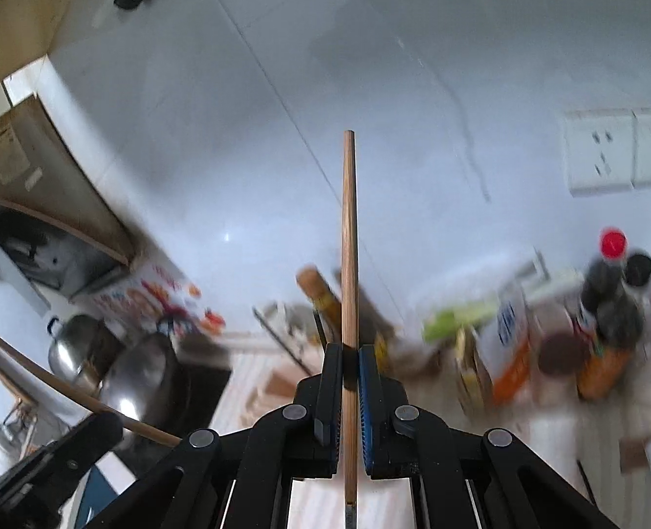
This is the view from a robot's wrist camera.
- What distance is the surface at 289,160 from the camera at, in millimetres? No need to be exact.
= 295
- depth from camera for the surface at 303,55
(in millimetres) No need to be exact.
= 213
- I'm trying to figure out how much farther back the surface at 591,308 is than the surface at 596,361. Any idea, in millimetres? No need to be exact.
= 33
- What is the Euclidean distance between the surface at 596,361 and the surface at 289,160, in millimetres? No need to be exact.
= 397
